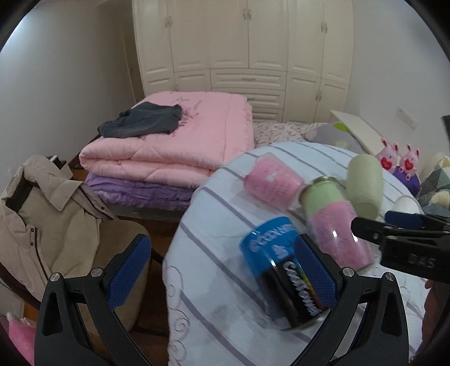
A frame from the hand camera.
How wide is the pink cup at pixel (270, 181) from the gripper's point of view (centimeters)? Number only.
7.2
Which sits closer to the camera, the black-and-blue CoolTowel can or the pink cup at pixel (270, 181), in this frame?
black-and-blue CoolTowel can
